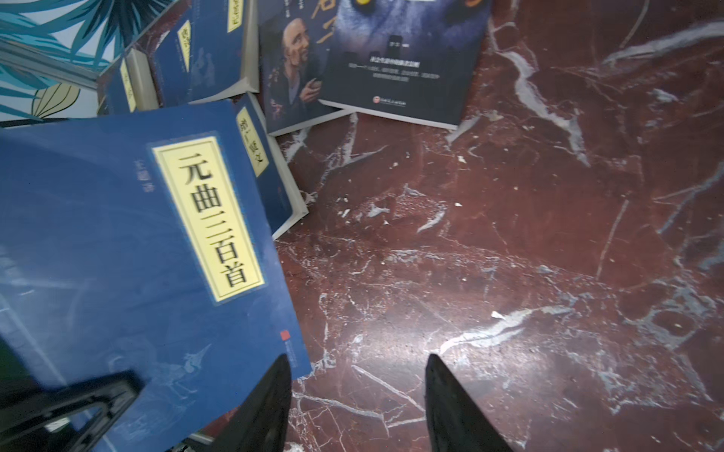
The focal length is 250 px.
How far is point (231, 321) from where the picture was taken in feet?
0.552

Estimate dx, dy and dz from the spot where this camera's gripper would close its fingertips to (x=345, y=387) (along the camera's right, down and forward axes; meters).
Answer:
(-0.012, 0.136, 0.214)

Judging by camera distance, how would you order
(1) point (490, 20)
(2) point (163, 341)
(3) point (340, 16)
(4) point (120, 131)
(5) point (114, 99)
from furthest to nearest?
(5) point (114, 99)
(3) point (340, 16)
(1) point (490, 20)
(2) point (163, 341)
(4) point (120, 131)

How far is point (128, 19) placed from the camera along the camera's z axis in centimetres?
49.9

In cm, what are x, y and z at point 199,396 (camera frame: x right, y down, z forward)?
(-10.3, 10.7, 16.8)

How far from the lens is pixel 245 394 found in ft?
0.591

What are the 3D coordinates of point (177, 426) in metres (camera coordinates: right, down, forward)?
(-0.116, 0.124, 0.165)

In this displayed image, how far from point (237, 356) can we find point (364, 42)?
0.925 feet

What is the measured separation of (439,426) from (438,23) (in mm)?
281

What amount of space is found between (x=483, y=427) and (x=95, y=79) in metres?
0.951

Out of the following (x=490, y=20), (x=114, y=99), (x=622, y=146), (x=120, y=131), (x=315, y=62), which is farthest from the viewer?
(x=114, y=99)

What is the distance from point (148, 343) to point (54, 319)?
4.4 centimetres

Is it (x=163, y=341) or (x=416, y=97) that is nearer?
(x=163, y=341)

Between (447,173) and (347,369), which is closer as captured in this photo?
(447,173)

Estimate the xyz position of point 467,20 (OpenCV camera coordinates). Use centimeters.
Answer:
(9.9, -16.7, 22.4)

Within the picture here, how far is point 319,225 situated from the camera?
0.320 metres

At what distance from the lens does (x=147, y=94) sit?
0.459 metres

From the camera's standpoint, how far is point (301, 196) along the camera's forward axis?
12.90 inches

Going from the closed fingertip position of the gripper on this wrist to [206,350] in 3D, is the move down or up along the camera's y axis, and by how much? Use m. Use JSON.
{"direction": "down", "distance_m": 0.027}

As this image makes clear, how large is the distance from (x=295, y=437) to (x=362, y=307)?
0.688 ft

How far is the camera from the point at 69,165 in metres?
0.128

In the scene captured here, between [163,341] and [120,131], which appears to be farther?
[163,341]

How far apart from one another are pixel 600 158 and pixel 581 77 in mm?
62

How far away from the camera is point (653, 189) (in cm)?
18.6

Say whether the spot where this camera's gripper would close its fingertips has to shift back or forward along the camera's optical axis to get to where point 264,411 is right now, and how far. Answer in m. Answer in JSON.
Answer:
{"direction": "back", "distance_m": 0.025}

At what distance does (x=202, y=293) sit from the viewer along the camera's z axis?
16.0 cm

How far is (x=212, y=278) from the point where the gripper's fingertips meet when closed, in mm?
114
